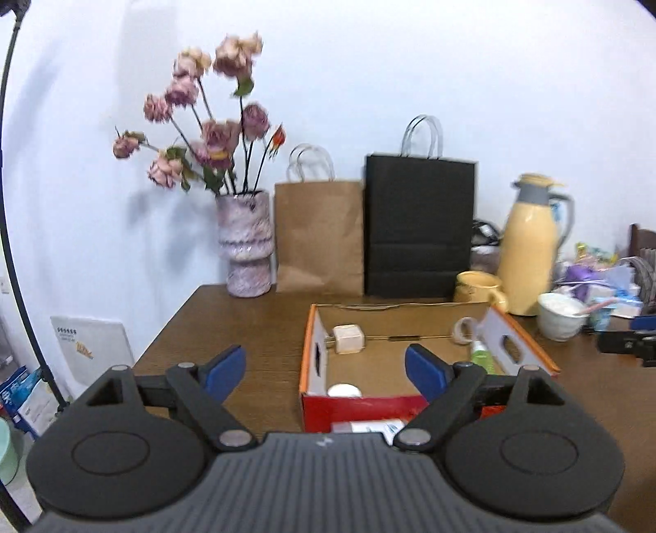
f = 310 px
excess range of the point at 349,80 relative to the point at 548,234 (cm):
11
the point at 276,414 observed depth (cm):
36
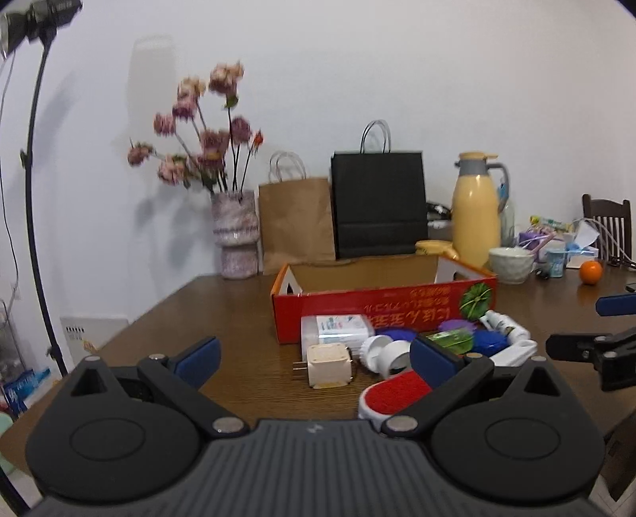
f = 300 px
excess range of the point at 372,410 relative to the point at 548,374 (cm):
14
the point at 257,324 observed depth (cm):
47
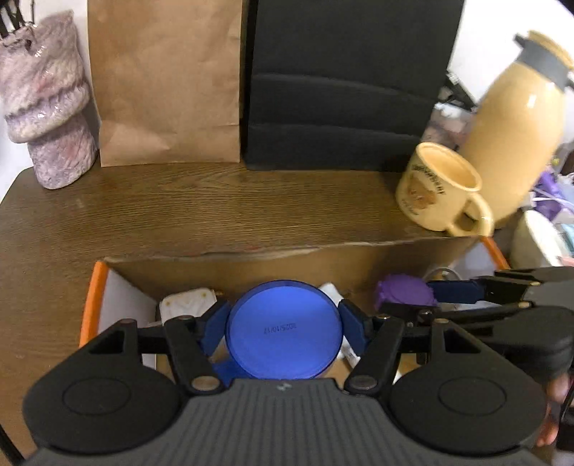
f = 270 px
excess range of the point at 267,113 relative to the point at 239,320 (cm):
15
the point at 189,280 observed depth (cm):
18
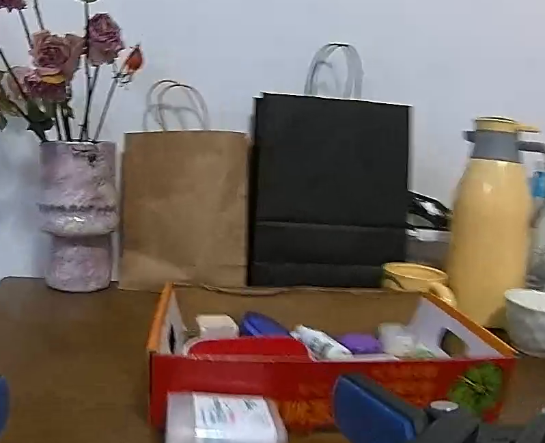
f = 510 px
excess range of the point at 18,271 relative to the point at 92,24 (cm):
21
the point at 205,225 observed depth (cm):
81
